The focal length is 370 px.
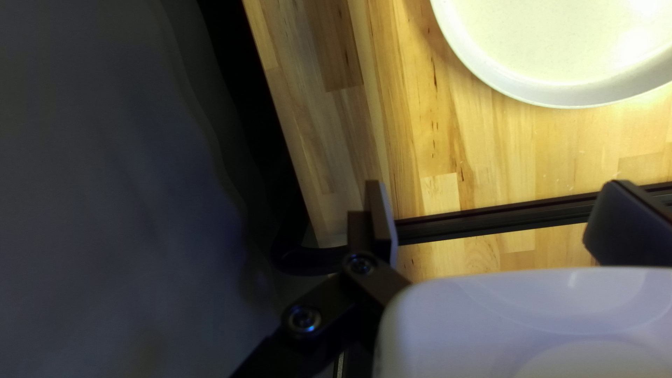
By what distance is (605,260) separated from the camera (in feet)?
0.451

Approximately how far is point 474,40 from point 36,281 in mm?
350

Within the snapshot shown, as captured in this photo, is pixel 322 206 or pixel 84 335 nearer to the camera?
pixel 84 335

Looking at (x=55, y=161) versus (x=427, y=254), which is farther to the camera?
(x=427, y=254)

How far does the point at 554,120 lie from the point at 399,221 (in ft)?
0.541

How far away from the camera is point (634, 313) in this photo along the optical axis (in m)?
0.069

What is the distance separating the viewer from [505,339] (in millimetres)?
66

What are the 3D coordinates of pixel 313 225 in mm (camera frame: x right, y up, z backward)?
(-22, -29, -399)

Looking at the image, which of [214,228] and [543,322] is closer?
[543,322]

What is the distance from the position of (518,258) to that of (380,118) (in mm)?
213

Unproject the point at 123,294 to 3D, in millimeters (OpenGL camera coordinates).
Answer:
(-162, -74, -286)

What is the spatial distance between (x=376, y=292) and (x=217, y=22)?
1.313 feet

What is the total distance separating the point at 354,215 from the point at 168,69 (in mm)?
317

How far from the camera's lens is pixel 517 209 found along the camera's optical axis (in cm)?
36.1

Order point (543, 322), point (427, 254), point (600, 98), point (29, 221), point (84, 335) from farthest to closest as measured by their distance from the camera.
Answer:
point (427, 254)
point (600, 98)
point (84, 335)
point (29, 221)
point (543, 322)

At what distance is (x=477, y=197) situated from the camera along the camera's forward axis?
365mm

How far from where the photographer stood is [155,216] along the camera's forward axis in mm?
327

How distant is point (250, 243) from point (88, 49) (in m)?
0.265

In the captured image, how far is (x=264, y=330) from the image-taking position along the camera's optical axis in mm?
477

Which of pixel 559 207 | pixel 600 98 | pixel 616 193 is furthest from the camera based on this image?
pixel 559 207

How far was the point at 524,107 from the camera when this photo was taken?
320 millimetres

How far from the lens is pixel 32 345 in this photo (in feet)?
0.736

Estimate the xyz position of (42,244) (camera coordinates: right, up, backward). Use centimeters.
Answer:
(-18.4, -2.9, -23.6)
